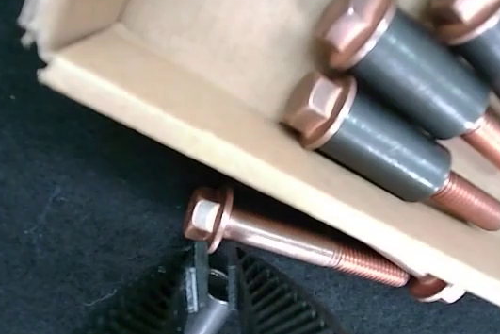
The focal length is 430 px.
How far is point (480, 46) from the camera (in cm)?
11.5
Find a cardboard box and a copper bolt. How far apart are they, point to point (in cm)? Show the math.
Cardboard box: at (195, 62), depth ≈ 12.7 cm
Copper bolt: at (460, 197), depth ≈ 14.0 cm
Gap across the image ≈ 9.4 cm
Depth gap = 14.0 - 12.7 = 1.3 cm
Straight-line distance = √(gap across the image² + depth gap²) = √(9.4² + 1.3²) = 9.5 cm
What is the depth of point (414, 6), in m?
0.125
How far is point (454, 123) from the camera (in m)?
0.125
